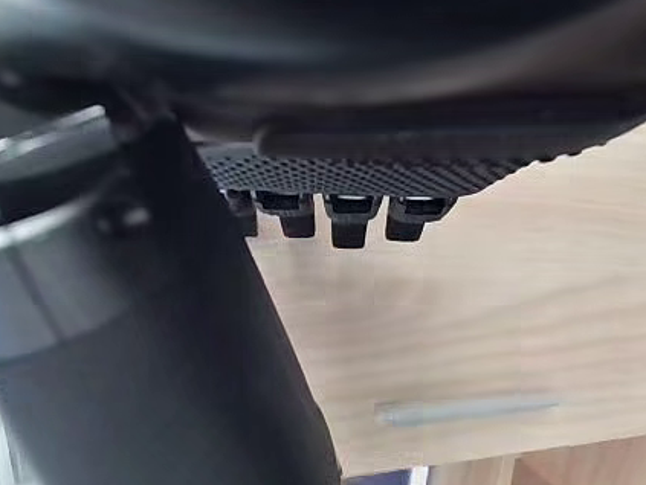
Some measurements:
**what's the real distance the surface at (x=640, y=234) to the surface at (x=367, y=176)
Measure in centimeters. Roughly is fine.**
about 31 cm

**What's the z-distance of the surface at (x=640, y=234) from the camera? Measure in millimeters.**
about 308 mm

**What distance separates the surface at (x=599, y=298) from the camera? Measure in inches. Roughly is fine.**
about 12 in

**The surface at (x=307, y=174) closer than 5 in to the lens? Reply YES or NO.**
YES

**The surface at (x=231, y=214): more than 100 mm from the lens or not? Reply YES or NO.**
NO

